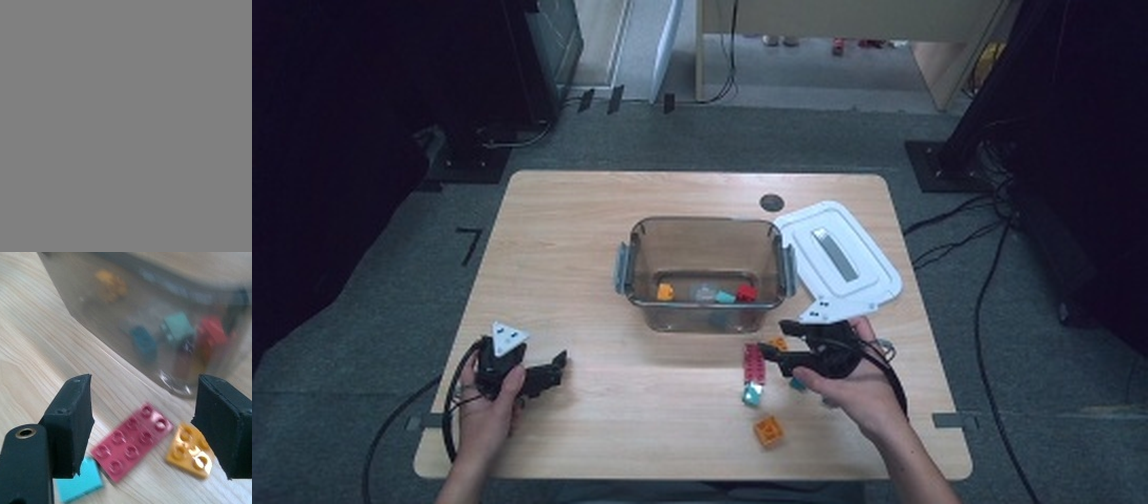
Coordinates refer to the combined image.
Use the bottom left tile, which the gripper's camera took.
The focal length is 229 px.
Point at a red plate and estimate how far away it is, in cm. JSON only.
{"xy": [131, 442], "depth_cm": 17.8}
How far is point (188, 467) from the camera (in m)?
0.168
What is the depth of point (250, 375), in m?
0.209
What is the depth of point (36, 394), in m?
0.227
